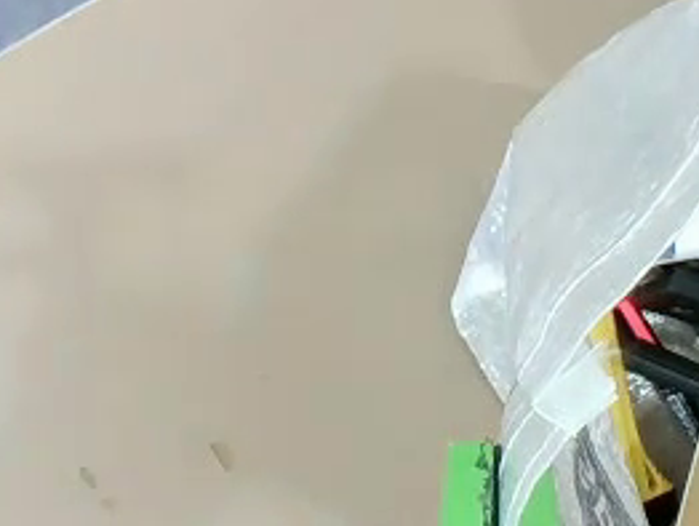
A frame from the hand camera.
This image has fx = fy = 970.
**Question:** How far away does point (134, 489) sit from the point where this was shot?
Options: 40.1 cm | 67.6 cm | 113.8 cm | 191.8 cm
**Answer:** 40.1 cm

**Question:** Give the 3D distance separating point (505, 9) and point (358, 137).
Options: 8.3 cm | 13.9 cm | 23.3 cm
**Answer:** 8.3 cm

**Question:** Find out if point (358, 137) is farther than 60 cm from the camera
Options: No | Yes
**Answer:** No

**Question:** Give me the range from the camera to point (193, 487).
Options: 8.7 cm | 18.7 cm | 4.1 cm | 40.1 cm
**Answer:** 40.1 cm

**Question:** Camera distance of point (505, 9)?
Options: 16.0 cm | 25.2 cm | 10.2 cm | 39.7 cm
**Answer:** 39.7 cm

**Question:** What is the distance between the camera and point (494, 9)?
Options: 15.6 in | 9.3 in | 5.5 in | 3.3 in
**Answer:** 15.6 in

